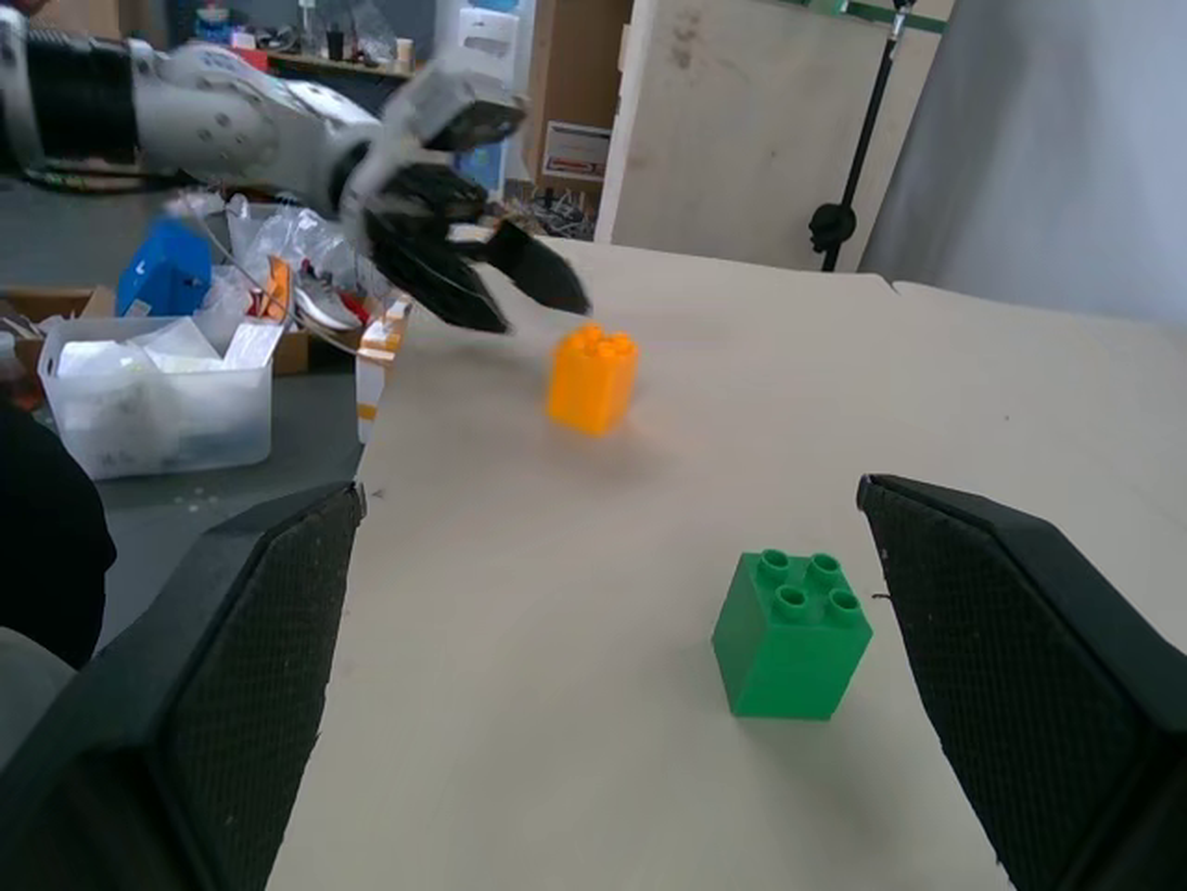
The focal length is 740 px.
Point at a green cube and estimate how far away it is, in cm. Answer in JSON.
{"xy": [792, 632], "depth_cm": 20.5}
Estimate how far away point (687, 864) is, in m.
0.186
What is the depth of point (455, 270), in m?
0.359
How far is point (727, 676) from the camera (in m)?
0.234
